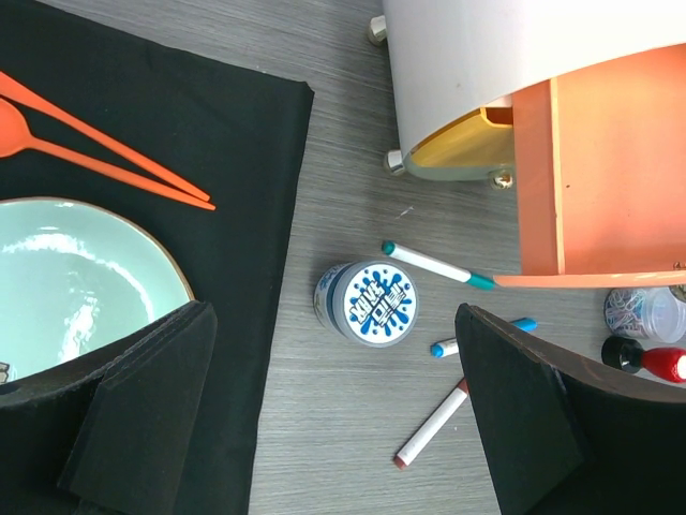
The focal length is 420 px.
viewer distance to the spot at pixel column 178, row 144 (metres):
0.326
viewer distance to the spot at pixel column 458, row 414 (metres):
0.408
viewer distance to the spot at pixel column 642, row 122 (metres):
0.257
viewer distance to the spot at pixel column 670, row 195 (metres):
0.265
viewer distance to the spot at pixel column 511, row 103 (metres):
0.221
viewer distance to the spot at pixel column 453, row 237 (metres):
0.415
